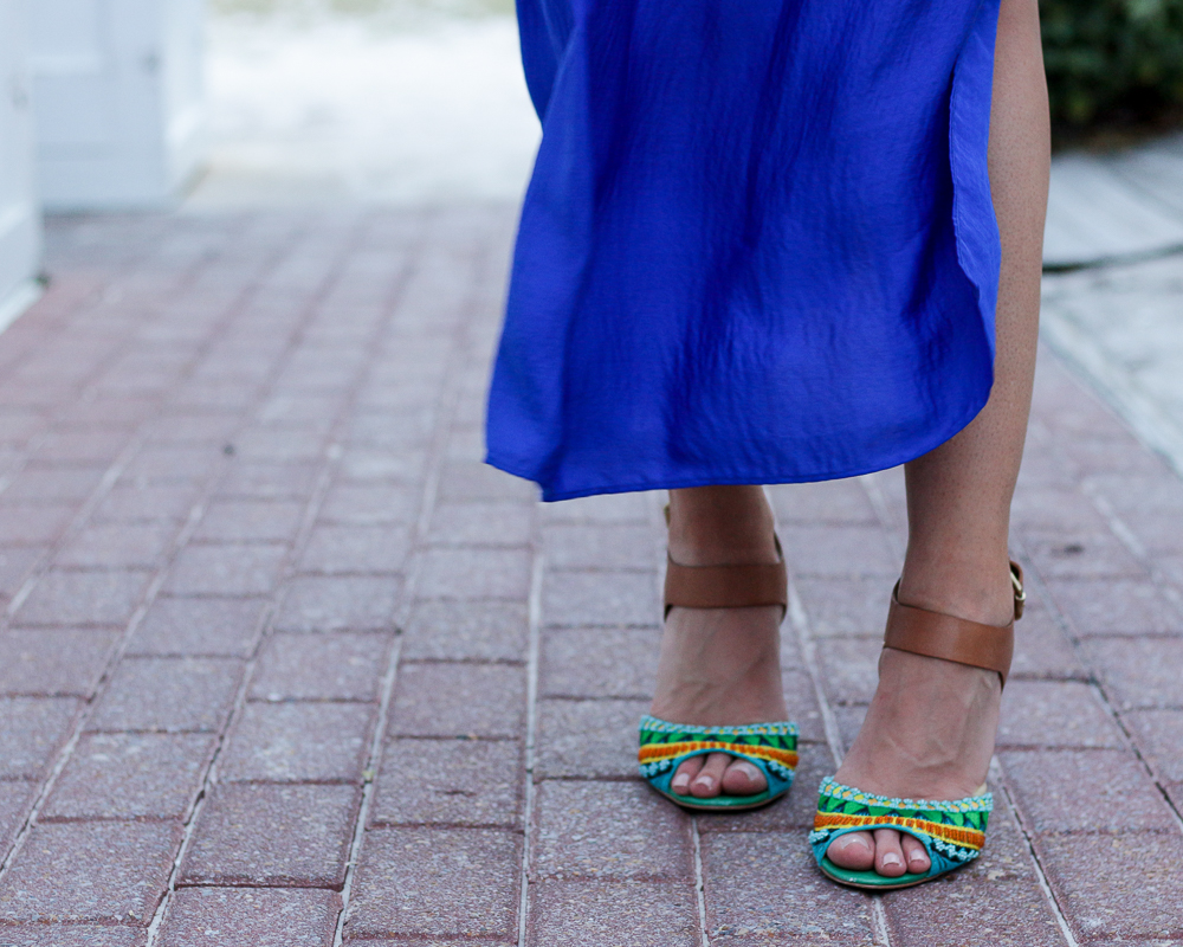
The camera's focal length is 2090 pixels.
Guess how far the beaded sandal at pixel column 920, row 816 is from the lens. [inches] 46.2 inches
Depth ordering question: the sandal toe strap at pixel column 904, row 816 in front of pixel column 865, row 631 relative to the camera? yes
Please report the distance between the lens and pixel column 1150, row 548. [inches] 64.6 inches
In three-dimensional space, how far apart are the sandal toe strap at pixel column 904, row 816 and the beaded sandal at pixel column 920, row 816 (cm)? 0.9 centimeters
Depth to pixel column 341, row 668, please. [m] 1.426 meters
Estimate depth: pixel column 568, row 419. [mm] 1121 millimeters
